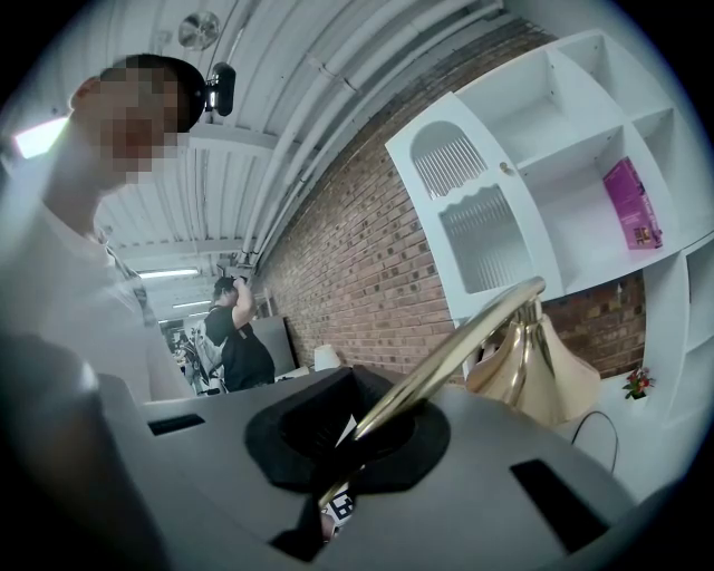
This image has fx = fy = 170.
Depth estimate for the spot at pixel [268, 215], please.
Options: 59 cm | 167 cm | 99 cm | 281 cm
167 cm
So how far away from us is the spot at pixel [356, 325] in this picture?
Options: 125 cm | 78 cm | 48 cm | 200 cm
125 cm
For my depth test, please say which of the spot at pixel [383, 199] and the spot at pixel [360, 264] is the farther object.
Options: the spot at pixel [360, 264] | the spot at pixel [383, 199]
the spot at pixel [360, 264]
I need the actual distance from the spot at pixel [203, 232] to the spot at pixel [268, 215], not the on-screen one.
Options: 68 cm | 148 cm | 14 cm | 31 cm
148 cm
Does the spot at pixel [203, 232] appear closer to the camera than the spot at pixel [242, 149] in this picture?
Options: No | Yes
No
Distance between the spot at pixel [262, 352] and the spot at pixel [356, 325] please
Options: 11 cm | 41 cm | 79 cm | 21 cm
79 cm
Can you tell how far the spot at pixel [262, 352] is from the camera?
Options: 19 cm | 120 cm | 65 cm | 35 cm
120 cm
